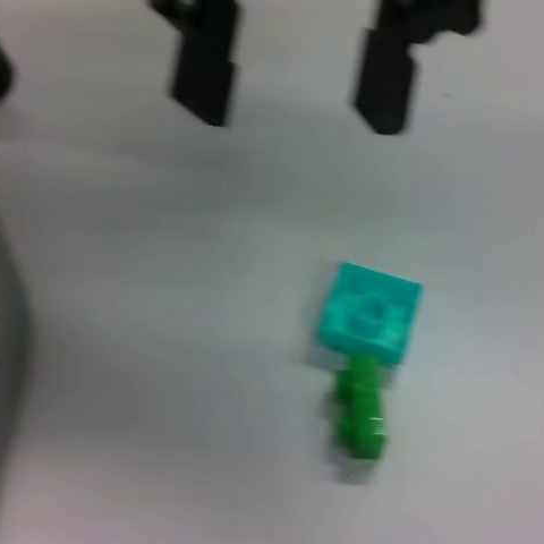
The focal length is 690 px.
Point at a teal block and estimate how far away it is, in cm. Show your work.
Position in the image: (370, 312)
Opposite edges: (326, 301), (412, 327)
Apparent size = sqrt((412 - 326)^2 + (327 - 301)^2) = 90 px
True size ≈ 3.1 cm
Depth = focal length * true size / apparent size = 690 * 3.1 / 90 = 23.8 cm
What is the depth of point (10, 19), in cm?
36.0
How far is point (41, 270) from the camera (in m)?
0.27
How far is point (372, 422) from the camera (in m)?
0.22
